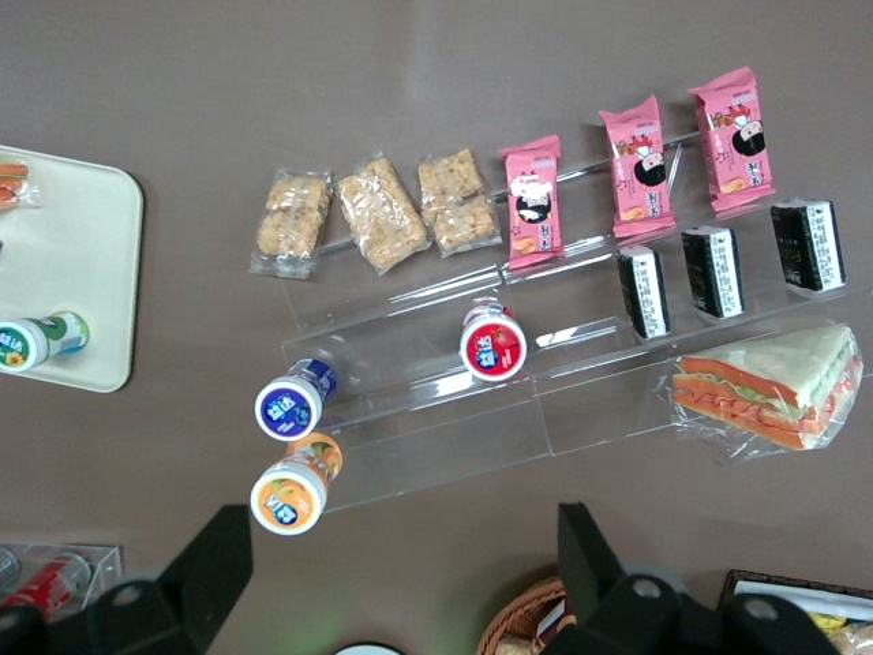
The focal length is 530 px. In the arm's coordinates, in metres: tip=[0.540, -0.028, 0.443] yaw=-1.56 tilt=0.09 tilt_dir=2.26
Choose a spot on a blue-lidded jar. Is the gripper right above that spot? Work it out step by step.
Blue-lidded jar: pixel (289, 405)
Spot straight below the gripper: (463, 302)
Error right in the image: about -0.144 m
Error up in the image: about -0.065 m
Image right, in the arm's axes = (cos(yaw), sin(yaw)) = (cos(-1.56), sin(-1.56)) = (0.011, -1.000)
Image up, in the arm's axes = (-sin(yaw), cos(yaw)) = (1.000, 0.011)
Move = error right * image right + error up * image up = -0.144 * (0.011, -1.000) + (-0.065) * (1.000, 0.011) = (-0.067, 0.143) m
New position = tip + move = (0.540, -0.028) + (-0.067, 0.143) = (0.473, 0.115) m
Distance to move = sqrt((-0.067)^2 + 0.143^2) = 0.158 m
Lined up (within 0.02 m)? 0.158 >= 0.02, so no
